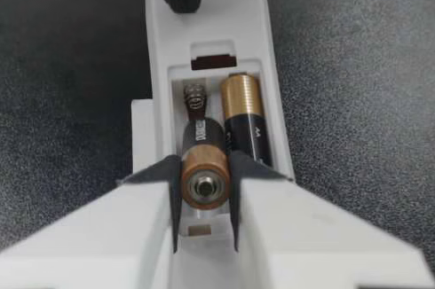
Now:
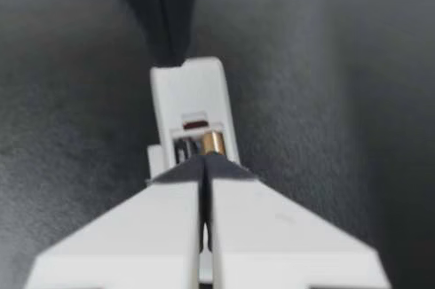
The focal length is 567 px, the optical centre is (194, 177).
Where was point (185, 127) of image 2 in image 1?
[195, 64]
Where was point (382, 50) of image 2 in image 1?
out of view
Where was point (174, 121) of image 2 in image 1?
[178, 54]
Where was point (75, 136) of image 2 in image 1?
[17, 78]
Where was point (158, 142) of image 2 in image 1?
[149, 93]
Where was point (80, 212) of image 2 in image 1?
[10, 199]
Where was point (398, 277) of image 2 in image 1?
out of view
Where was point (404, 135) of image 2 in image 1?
out of view
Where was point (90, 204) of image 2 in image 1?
[29, 186]
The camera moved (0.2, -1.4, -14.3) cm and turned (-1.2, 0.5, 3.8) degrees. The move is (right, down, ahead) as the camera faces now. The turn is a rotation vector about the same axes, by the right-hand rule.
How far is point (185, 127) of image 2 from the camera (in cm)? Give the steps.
Match in image 1: (195, 64)
Lens distortion: small
Without the rotation = (195, 64) rotated by (1.2, -0.5, -3.8) degrees = (182, 52)
Shift in y = 52 − 127 = -75 px
Pixels from centre = 52 − 177 = -125 px
Depth = (focal length × move down − pixels from centre × move ahead) ÷ shift = (567 × (-1.4) − (-125) × (-14.3)) ÷ (-75) = (-793.8 − 1787.5) ÷ (-75) = -2581.3 ÷ (-75) = 34.4 cm
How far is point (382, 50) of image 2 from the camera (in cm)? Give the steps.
Match in image 1: out of view, so can't triangulate
Depth ≈ 38.9 cm
